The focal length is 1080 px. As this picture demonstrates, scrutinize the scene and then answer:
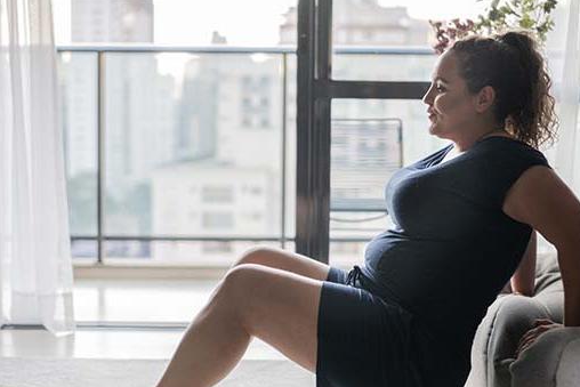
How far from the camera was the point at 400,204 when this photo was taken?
2.40 m

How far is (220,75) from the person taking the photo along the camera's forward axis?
550cm

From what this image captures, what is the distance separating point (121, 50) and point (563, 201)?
3.49 meters

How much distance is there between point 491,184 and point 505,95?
0.26m

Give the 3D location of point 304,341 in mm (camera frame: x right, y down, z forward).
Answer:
(31, 321, 2321)

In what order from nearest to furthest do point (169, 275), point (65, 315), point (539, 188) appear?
point (539, 188) < point (65, 315) < point (169, 275)

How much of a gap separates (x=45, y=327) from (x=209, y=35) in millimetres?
1963

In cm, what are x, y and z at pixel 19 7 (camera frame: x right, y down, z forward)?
(-93, -64, 375)

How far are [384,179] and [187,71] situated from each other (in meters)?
1.63

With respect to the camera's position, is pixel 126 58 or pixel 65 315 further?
pixel 126 58

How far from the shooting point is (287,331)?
2330 millimetres

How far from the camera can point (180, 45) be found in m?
5.33

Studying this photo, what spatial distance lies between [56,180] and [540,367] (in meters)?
2.19

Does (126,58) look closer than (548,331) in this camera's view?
No

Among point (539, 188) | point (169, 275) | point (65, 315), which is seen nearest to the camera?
point (539, 188)

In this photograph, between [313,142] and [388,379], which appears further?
[313,142]

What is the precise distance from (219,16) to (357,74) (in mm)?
1504

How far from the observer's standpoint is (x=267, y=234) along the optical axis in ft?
18.2

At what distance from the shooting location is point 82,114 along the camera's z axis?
5.35 m

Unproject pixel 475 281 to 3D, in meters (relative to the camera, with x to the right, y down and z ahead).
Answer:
(0.40, 0.19, 2.29)

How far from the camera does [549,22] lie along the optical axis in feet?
11.1

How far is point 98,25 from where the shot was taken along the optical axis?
544 centimetres

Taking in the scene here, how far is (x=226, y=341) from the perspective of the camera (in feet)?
7.80
